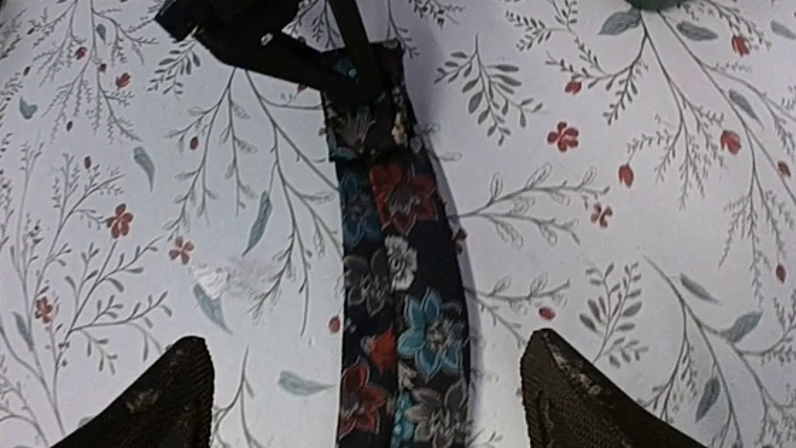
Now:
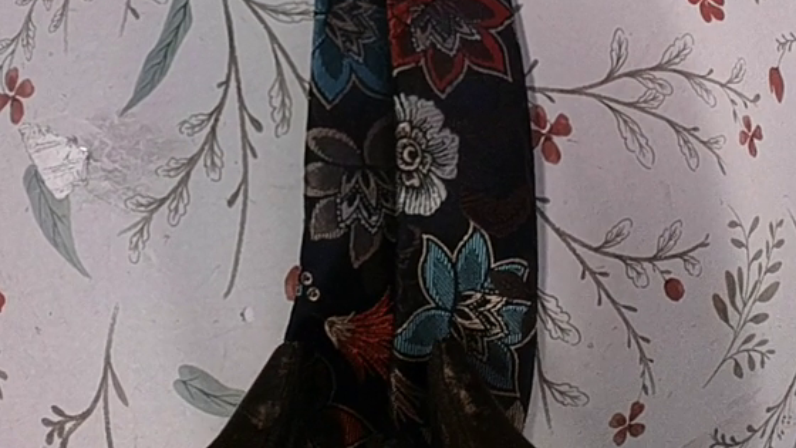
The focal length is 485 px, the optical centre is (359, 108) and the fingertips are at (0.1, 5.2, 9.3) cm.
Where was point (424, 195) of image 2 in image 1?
[403, 279]
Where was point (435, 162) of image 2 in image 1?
[407, 264]
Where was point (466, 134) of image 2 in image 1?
[420, 248]
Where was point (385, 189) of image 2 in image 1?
[383, 279]
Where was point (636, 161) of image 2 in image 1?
[509, 245]
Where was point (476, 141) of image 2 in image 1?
[425, 251]
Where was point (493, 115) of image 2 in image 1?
[432, 237]
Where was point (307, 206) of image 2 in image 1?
[346, 291]
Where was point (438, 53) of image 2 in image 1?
[401, 214]
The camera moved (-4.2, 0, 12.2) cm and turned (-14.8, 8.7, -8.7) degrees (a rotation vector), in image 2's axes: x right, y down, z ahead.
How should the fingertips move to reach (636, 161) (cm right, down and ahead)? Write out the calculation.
In image 1: (509, 245)
Lens distortion: too large to triangulate
Depth by eye ≈ 11.3 cm
Right of the camera ≈ 7.3 cm
Down from the camera ≈ 1.4 cm
From the fingertips = (right, down, depth) - fingertips = (7.3, 1.4, 11.3) - (0.1, 5.2, 9.3) = (7.2, -3.8, 2.0) cm
Between the fingers? no
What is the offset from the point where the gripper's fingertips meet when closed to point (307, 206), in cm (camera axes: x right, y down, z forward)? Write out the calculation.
In image 1: (346, 291)
Lens distortion: too large to triangulate
Depth by eye ≈ 9.7 cm
Right of the camera = (x - centre x) * depth / focal length = (307 - 359) * 9.7 / 485 = -1.0 cm
Down from the camera = (y - centre y) * depth / focal length = (206 - 108) * 9.7 / 485 = 2.0 cm
From the fingertips = (right, down, depth) - fingertips = (-1.0, 2.0, 9.7) - (0.1, 5.2, 9.3) = (-1.1, -3.2, 0.4) cm
Between the fingers? no
